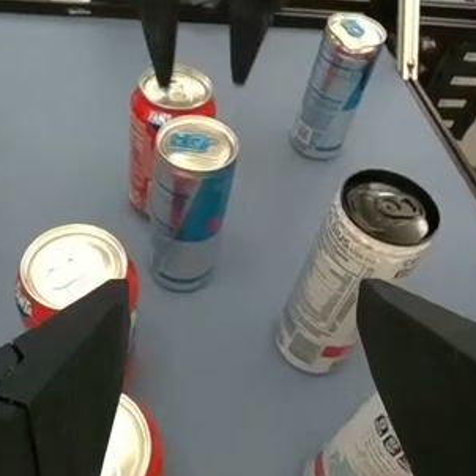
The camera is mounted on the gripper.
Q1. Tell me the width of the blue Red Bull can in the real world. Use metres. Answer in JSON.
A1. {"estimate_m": 0.052}

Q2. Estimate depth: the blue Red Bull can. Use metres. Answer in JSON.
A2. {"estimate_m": 0.330}

